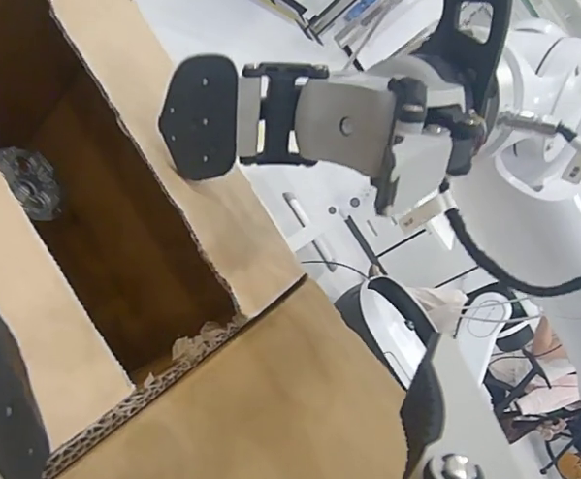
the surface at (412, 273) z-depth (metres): 3.206
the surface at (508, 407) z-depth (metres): 2.474
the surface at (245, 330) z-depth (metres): 0.229
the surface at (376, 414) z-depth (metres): 0.276
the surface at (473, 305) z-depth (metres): 1.947
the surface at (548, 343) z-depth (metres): 2.264
